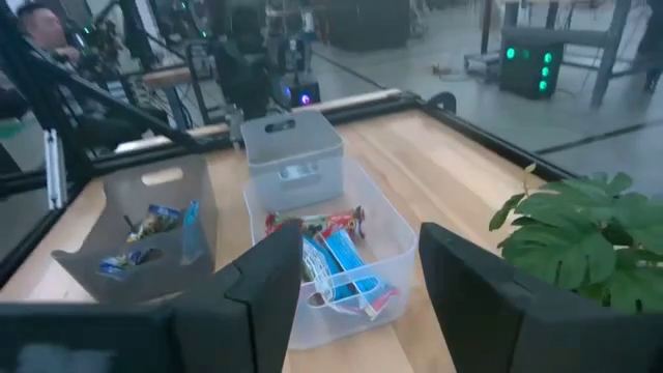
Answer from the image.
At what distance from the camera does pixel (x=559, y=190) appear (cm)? The depth is 22.7cm.
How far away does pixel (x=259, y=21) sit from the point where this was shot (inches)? Maybe 20.6in.
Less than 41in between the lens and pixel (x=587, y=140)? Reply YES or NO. NO
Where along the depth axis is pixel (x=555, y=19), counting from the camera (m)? It's roughly 3.022m from the lens.
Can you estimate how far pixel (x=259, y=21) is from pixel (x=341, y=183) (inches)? Just about 11.4in.
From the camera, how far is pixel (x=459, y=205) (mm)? About 444mm.
